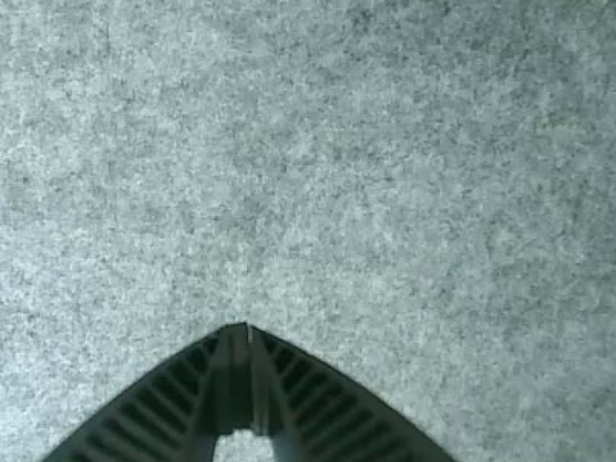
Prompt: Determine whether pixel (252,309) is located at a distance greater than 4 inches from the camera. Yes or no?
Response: yes

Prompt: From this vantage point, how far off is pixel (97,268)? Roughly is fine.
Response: 8 inches

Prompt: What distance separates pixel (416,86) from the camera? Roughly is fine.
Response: 8 inches

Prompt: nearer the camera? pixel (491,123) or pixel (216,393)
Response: pixel (216,393)

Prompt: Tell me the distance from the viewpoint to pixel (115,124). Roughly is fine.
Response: 8 inches

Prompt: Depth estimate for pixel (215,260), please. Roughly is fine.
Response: 8 inches

